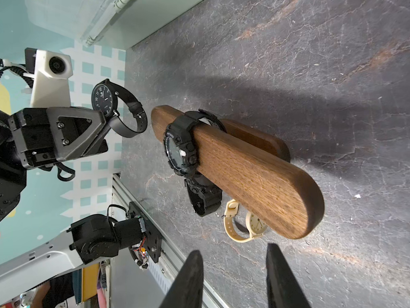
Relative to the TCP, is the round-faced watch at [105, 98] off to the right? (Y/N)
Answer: N
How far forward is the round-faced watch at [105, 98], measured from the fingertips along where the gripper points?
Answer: 18.9 centimetres
